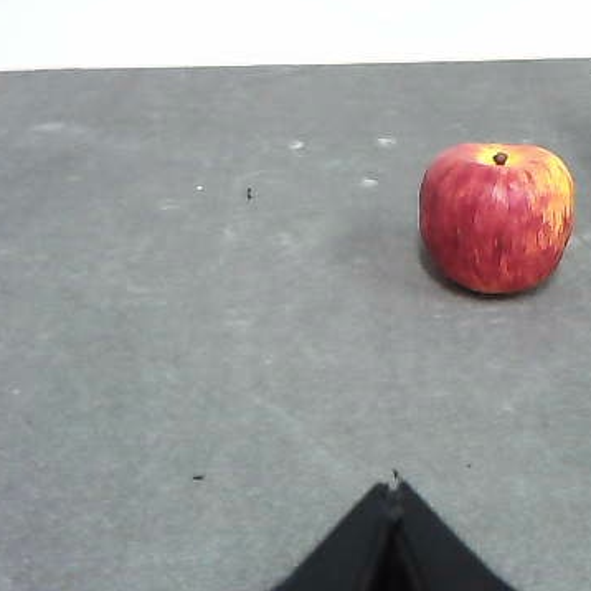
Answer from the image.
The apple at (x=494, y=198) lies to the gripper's right.
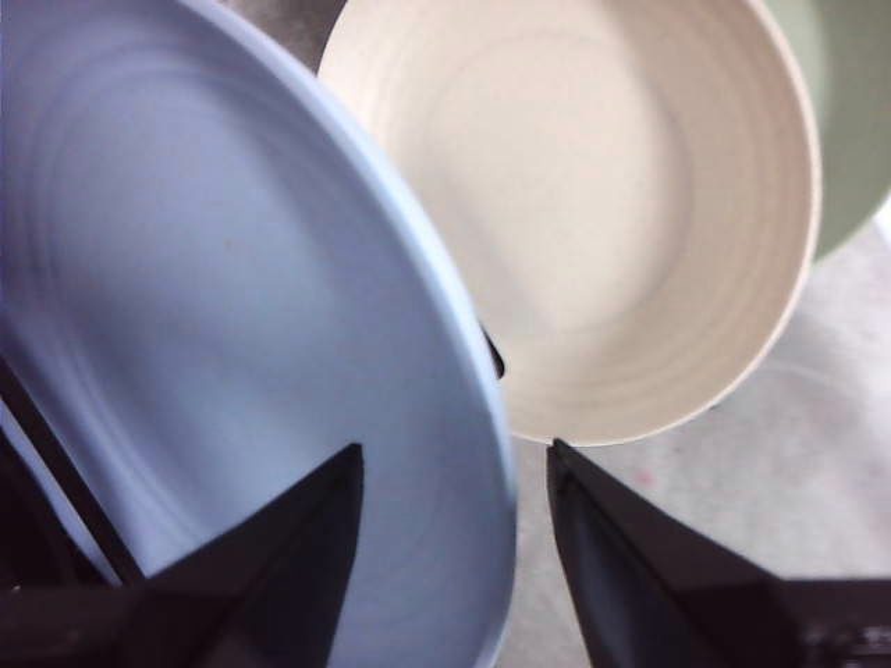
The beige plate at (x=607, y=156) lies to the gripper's right.
